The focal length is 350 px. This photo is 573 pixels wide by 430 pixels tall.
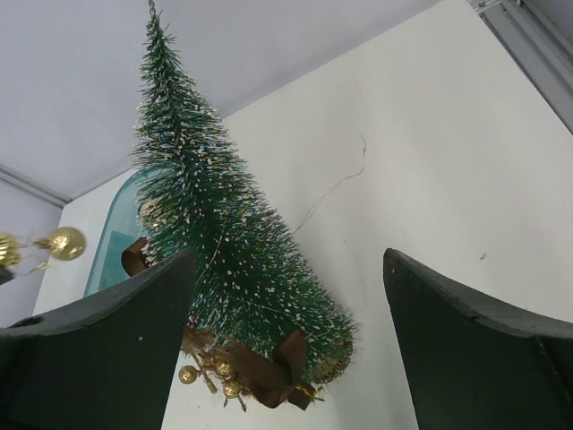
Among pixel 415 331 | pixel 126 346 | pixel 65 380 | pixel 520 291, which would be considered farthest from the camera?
pixel 520 291

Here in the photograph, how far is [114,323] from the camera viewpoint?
8.2 centimetres

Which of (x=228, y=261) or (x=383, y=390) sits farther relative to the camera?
(x=383, y=390)

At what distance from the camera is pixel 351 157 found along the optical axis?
0.58 m

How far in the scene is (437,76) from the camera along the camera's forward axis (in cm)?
56.4

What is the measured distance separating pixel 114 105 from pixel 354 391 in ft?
2.43

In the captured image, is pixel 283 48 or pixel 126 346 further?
pixel 283 48

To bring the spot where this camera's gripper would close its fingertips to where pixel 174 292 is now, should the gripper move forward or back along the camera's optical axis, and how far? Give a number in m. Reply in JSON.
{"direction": "back", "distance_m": 0.027}

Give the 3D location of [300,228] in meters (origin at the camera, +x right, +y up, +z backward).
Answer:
(0.016, -0.019, -0.561)

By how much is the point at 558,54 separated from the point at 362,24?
0.33 meters

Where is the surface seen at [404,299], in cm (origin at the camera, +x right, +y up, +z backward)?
(4.0, -2.9, -12.2)

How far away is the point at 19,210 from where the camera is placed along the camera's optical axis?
926mm

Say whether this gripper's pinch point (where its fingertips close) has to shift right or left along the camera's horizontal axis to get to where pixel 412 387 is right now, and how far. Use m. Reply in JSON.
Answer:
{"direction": "right", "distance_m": 0.041}

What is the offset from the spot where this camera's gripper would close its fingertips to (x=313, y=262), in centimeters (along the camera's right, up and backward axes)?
(3.6, -5.1, -37.2)

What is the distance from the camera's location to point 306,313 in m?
0.27

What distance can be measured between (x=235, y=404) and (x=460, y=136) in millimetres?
494

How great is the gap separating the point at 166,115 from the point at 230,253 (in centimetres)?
8.7

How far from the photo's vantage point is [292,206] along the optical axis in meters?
0.59

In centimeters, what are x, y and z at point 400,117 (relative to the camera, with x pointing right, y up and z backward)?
(17.7, 16.0, -56.2)

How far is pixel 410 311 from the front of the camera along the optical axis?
0.12 meters

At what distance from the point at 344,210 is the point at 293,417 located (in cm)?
29.3

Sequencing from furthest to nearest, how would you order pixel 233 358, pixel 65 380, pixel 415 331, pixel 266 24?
pixel 266 24 → pixel 233 358 → pixel 415 331 → pixel 65 380

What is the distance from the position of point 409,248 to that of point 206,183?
0.34 m

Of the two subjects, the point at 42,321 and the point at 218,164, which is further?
the point at 218,164

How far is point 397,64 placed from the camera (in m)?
0.61

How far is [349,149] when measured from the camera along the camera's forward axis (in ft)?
1.92

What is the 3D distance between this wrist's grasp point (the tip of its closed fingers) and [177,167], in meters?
0.09
